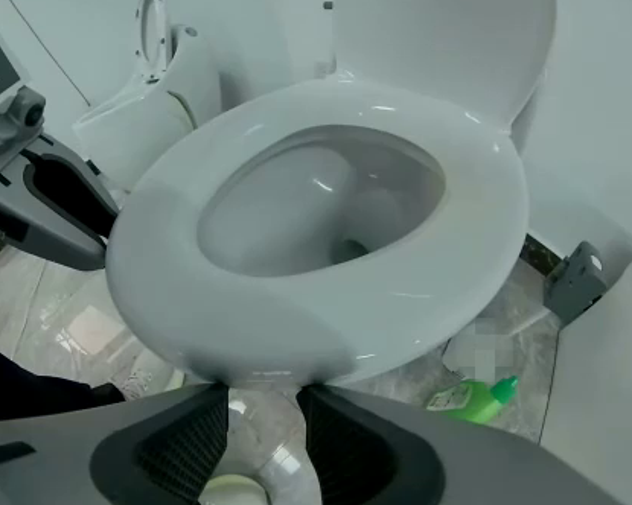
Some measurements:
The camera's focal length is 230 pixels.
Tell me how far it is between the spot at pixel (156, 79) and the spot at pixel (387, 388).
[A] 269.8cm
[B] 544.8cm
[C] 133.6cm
[C] 133.6cm
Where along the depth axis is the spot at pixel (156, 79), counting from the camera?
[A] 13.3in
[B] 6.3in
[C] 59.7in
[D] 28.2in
[D] 28.2in
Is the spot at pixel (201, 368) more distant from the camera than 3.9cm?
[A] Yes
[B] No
[A] Yes
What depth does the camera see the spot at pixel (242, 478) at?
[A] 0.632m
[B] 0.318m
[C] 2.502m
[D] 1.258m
[B] 0.318m
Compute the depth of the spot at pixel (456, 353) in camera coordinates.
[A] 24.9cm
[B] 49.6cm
[B] 49.6cm
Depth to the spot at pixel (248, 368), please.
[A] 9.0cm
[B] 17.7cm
[A] 9.0cm
